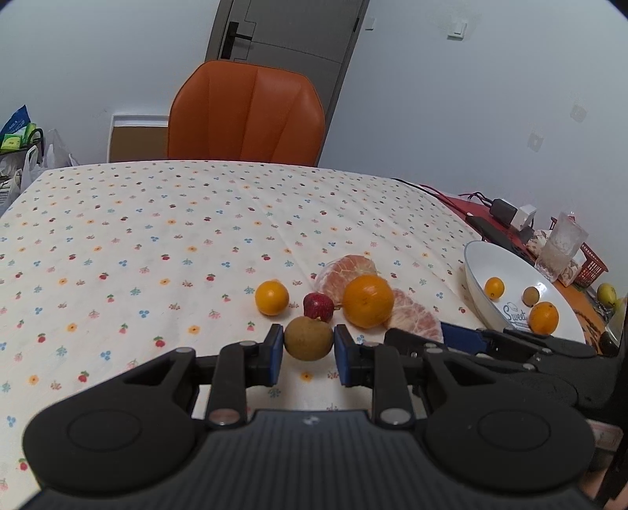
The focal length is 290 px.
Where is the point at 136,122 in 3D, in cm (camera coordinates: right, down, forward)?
(-95.2, -76.6, 125.9)

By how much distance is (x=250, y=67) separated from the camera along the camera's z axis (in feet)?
2.561

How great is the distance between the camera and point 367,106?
1449mm

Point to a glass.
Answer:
(561,245)

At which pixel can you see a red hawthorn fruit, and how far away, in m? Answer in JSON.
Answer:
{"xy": [318, 306], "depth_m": 0.197}

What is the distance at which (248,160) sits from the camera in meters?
0.888

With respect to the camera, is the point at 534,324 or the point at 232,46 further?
the point at 232,46

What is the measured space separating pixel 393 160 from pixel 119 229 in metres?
1.315

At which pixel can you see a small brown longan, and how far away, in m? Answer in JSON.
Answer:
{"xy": [308, 338], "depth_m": 0.146}

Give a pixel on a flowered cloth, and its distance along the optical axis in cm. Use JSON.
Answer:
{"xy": [157, 235], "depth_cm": 23.8}

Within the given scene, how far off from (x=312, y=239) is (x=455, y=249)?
0.221 meters

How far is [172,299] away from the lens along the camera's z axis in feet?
0.621

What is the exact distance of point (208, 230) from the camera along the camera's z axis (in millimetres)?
267

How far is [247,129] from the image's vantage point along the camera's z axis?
0.843 metres

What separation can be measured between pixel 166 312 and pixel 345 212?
261mm

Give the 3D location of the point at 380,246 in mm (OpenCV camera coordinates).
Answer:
(77, -18, 319)

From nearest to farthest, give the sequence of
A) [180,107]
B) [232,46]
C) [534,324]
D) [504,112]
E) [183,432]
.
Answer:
[183,432]
[534,324]
[180,107]
[504,112]
[232,46]

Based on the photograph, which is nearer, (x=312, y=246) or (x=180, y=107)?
(x=312, y=246)

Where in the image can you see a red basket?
(591, 269)

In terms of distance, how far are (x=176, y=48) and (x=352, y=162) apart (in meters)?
1.232

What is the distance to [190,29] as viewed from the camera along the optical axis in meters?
1.107

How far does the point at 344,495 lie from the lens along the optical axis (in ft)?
0.121

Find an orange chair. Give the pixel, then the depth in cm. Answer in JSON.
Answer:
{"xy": [245, 114], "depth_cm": 81.8}
